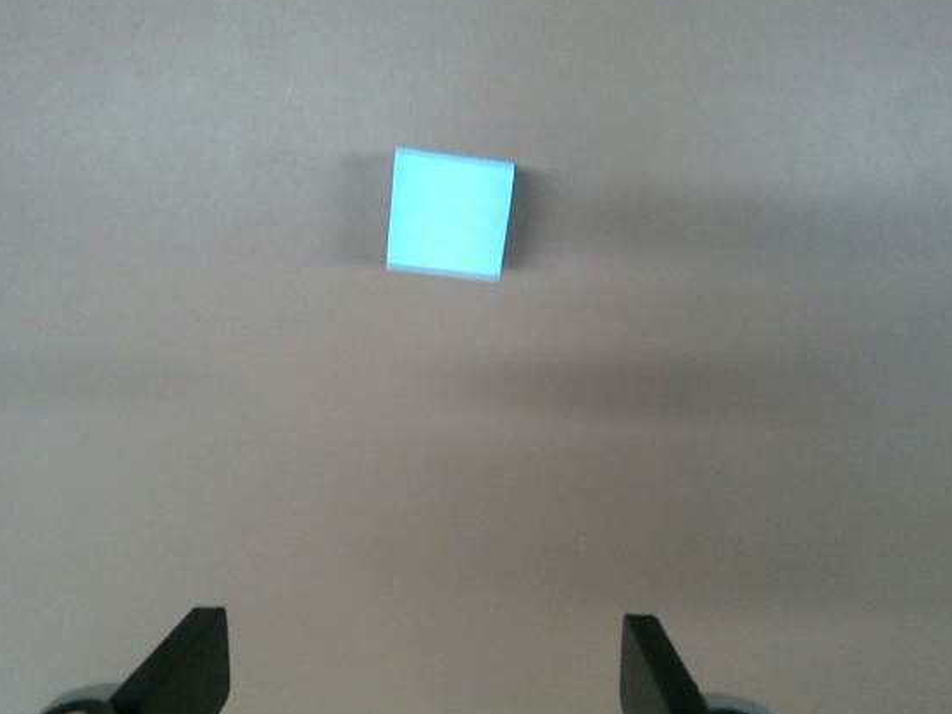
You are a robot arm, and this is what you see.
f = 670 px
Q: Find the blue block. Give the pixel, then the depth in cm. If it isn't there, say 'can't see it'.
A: <452, 214>, 34.9 cm
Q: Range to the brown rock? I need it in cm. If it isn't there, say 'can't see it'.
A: can't see it
